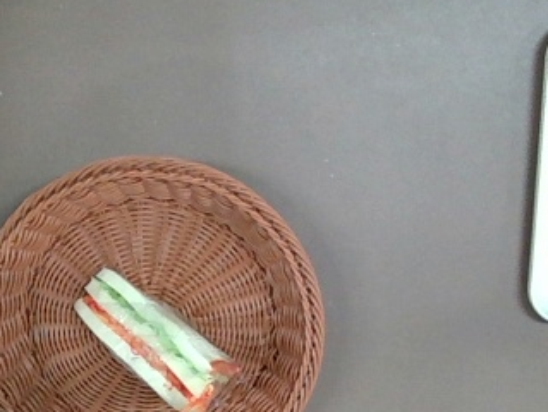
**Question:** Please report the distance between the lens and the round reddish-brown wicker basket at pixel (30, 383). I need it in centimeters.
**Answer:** I'd say 55.6 cm.

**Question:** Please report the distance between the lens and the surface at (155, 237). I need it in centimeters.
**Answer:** I'd say 56.9 cm.

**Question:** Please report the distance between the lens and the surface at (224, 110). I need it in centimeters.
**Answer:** I'd say 58.4 cm.

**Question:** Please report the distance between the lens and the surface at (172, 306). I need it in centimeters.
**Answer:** I'd say 57.2 cm.

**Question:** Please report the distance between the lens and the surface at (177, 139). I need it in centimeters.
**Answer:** I'd say 58.1 cm.

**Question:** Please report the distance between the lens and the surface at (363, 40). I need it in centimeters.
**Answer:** I'd say 59.4 cm.

